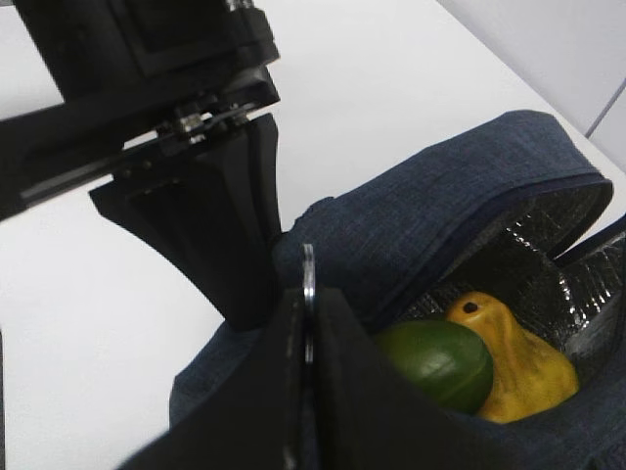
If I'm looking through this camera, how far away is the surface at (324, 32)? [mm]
roughly 664 mm

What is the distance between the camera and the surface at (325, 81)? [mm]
roughly 588 mm

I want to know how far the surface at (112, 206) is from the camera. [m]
roughly 0.160 m

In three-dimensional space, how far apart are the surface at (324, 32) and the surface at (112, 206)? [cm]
roughly 56.9 cm

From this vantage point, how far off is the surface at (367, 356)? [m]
roughly 0.085 m

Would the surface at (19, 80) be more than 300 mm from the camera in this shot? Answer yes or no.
yes

